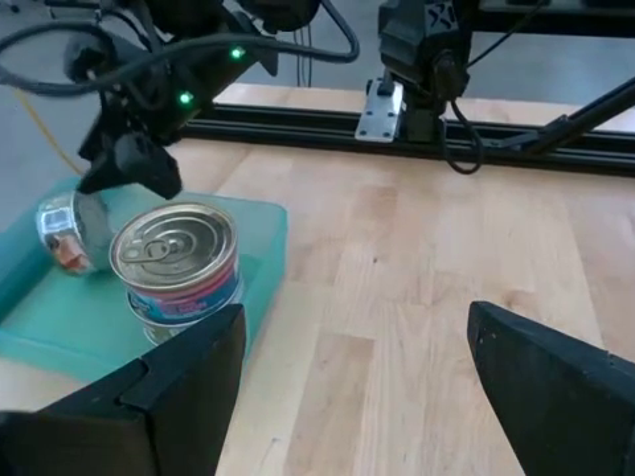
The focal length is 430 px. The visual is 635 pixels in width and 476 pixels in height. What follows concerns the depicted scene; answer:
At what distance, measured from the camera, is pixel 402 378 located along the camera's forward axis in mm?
344

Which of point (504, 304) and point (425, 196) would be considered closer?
point (504, 304)

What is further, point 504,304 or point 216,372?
point 504,304

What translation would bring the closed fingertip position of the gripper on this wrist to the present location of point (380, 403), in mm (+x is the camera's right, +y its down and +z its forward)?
(39, 109, 222)

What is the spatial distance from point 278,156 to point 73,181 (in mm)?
250

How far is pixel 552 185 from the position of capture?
0.510 m

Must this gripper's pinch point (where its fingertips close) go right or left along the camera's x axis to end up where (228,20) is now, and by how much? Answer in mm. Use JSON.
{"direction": "left", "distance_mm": 80}

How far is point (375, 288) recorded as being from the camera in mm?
413

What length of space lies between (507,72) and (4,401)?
2693 millimetres

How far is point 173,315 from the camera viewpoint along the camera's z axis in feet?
0.949

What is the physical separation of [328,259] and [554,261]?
22.6cm

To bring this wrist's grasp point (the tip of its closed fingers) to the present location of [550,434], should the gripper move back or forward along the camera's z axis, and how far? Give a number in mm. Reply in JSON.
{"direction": "back", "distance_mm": 35}

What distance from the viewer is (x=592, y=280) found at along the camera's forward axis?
0.404 meters

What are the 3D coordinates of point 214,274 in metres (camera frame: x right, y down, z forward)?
(-0.068, 0.024, 0.284)

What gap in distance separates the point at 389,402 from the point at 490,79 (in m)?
2.450

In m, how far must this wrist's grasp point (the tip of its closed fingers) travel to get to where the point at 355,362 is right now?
0.262

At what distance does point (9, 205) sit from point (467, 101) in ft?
6.891

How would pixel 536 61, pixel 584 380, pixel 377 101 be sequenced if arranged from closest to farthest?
pixel 584 380
pixel 377 101
pixel 536 61

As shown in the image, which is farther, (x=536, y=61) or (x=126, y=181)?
(x=536, y=61)

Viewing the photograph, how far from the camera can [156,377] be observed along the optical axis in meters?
0.067

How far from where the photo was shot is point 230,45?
0.335m

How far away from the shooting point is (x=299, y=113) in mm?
632

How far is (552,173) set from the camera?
527 mm

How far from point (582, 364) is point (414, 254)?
14.83 inches

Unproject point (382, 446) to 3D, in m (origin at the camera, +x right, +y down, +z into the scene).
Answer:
(0.047, 0.151, 0.308)

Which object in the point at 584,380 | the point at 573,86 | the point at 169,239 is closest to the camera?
the point at 584,380

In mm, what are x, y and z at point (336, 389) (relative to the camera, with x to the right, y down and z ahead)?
(15, 121, 341)
